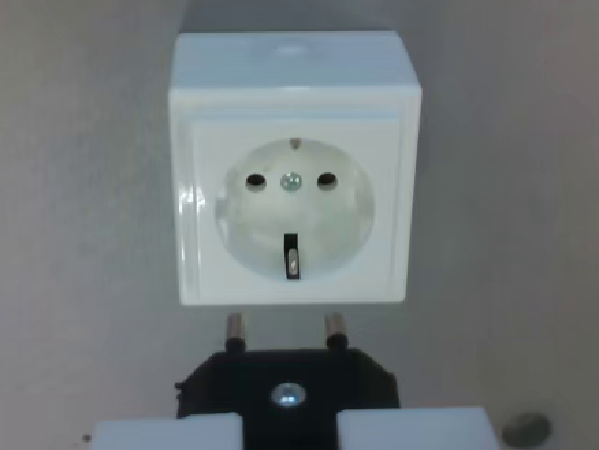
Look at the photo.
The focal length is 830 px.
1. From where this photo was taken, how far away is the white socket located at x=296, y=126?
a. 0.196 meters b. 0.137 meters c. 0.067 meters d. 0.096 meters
a
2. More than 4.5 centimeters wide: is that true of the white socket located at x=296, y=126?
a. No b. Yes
b
